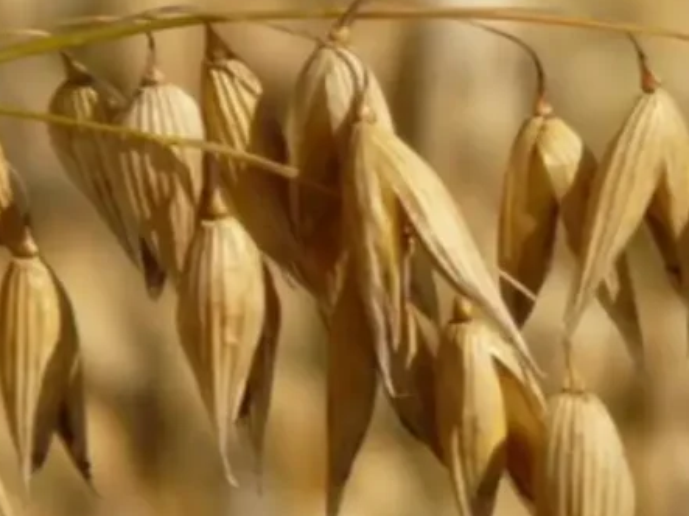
What is the depth value of the oat grain husk at (223, 314) (m)? Answer: 0.234
How much distance separates the camera from the point at (601, 235) (m)? Answer: 0.235
Measure how far the point at (176, 191) and the oat grain husk at (223, 314) are from each other. (Unit: m) Answer: 0.012
How much distance separates the camera from the point at (299, 196) (m)? Answer: 0.242
Give me the range from the camera to the point at (176, 191). (Unit: m) Answer: 0.239
What's the depth of the point at (580, 456) in this frame (m)? Answer: 0.235
